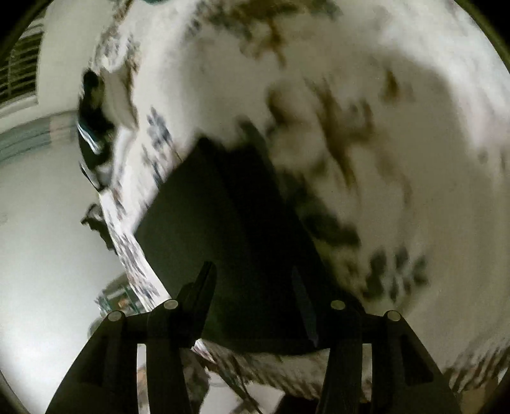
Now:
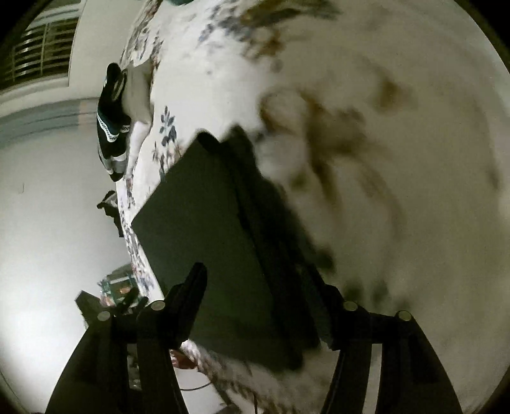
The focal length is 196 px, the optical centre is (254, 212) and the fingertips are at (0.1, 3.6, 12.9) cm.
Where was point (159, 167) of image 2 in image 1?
[152, 171]
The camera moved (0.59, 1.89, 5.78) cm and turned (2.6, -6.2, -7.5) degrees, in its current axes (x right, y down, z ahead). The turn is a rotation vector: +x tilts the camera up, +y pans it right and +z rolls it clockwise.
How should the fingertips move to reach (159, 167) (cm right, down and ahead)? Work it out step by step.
In image 1: (152, 171)
Lens distortion: too large to triangulate
Estimated depth ≈ 30.1 cm
Right of the camera ≈ -16.3 cm
Down from the camera ≈ -7.7 cm
Offset = (right, down, depth) − fingertips = (-16.3, -7.7, 30.1) − (0.1, 3.6, 12.9) = (-16.4, -11.3, 17.2) cm
Between the fingers? no
